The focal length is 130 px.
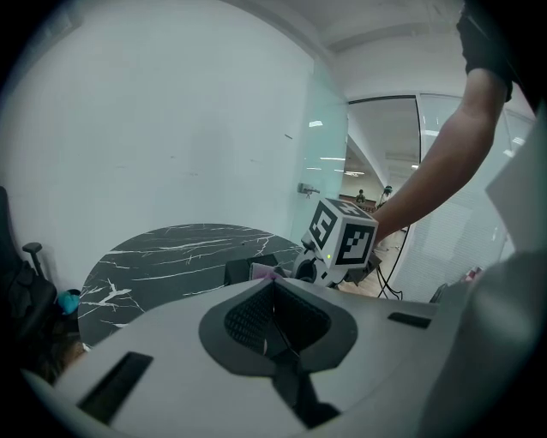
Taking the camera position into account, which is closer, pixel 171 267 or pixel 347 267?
pixel 347 267

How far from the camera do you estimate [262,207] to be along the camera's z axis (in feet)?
3.170

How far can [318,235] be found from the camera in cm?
17.4

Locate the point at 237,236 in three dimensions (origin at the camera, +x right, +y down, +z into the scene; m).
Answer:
(-0.183, 0.086, 0.632)

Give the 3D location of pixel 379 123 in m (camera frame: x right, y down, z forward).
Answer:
(2.195, -1.984, 1.842)

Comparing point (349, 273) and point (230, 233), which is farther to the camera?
point (230, 233)

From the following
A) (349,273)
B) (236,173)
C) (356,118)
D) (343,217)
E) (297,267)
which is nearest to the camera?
(343,217)

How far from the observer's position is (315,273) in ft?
0.649

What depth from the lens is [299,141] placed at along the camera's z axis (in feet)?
3.303

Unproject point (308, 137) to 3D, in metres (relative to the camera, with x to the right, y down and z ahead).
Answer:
(0.319, -0.748, 1.048)

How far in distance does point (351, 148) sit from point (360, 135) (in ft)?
1.083

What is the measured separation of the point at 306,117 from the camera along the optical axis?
3.194 feet

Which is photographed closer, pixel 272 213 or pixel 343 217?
pixel 343 217

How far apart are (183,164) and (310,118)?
44.79 inches

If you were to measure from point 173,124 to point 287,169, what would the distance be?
835 millimetres

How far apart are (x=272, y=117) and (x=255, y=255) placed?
37.21 inches

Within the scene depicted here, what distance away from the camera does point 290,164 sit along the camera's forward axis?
1.015m

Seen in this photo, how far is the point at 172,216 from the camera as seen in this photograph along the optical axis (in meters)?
0.610

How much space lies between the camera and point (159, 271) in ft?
0.938

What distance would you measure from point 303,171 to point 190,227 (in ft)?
3.236

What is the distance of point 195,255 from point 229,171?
1.789 ft

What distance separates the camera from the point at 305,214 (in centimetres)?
117.4

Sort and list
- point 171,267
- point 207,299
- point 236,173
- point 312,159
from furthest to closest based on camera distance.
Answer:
point 312,159, point 236,173, point 171,267, point 207,299
